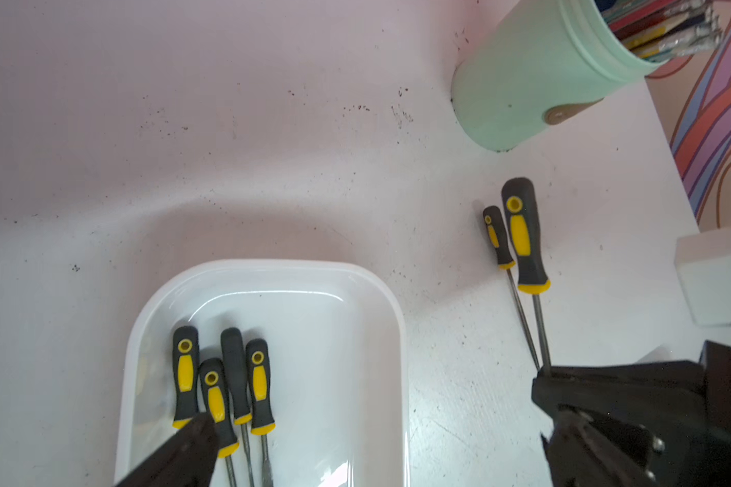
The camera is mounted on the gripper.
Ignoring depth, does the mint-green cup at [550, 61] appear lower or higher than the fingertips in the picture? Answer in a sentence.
The mint-green cup at [550, 61] is higher in the picture.
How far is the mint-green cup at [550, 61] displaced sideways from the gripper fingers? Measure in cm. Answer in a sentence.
Laterally, the mint-green cup at [550, 61] lies away from the gripper tips by 13 centimeters right.
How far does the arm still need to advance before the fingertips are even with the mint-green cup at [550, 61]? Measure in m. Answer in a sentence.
Measured along the approach axis, the fingertips are short of the mint-green cup at [550, 61] by 0.23 meters.
